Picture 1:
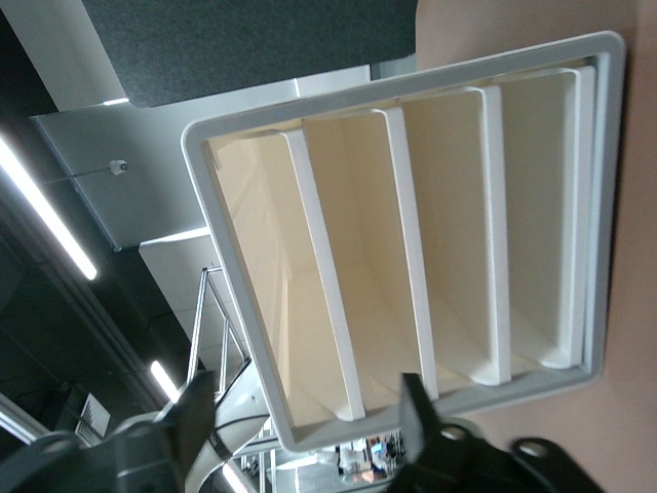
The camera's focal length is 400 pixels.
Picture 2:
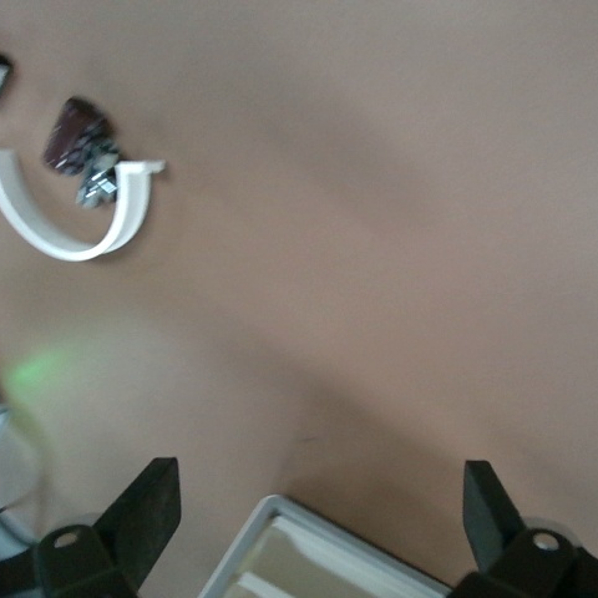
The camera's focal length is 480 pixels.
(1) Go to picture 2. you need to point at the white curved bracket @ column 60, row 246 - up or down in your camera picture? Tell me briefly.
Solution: Up.
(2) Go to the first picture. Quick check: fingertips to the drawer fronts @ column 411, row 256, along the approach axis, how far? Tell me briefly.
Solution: The drawer fronts @ column 411, row 256: 14.3 cm.
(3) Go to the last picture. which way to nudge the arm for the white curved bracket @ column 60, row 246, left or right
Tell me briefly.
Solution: Should be left.
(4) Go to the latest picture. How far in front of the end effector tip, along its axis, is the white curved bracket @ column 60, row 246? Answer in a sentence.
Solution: It's 29.0 cm.
